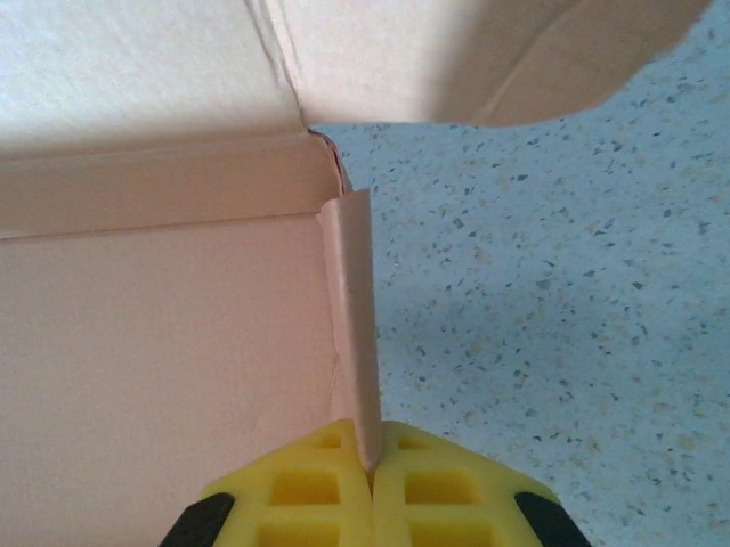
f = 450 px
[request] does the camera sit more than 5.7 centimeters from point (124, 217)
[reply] Yes.
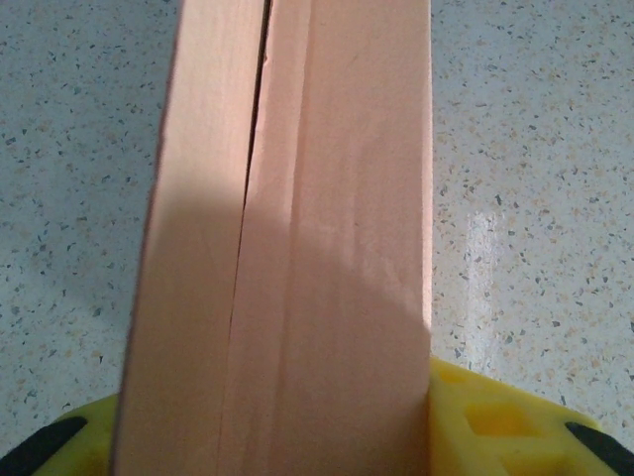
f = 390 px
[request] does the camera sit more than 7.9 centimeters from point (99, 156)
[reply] Yes.
